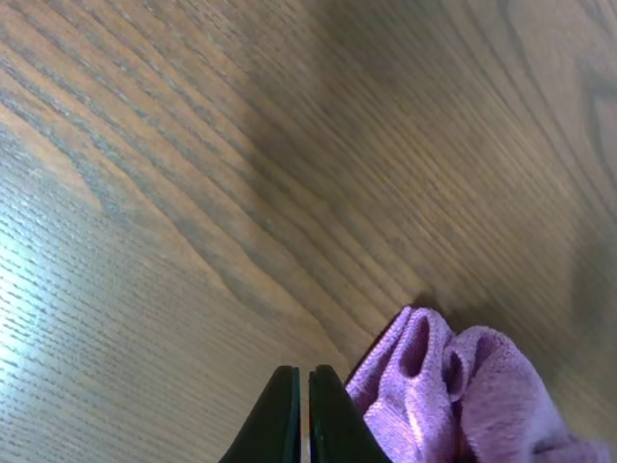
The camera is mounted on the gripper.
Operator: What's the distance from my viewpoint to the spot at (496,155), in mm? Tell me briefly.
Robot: About 281 millimetres.
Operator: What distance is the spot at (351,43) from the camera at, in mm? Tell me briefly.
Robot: Close to 233 millimetres.
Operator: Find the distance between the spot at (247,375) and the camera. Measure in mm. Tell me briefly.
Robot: Somewhere near 239 millimetres.
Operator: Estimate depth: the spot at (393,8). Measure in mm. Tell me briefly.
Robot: 239 millimetres from the camera.
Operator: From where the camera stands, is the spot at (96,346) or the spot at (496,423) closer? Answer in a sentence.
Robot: That's the spot at (96,346).
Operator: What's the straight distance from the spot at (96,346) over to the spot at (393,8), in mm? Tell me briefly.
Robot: Straight line: 233 millimetres.
